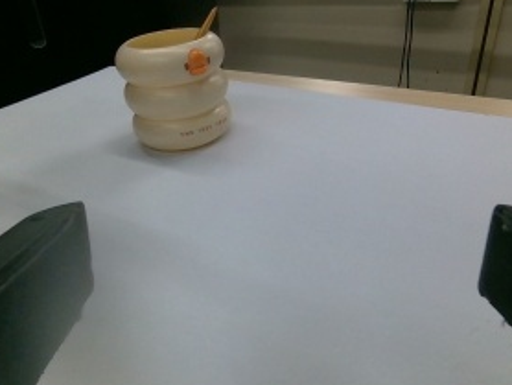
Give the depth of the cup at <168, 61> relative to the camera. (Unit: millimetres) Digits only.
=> 340
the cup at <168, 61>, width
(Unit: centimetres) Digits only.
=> 9.7
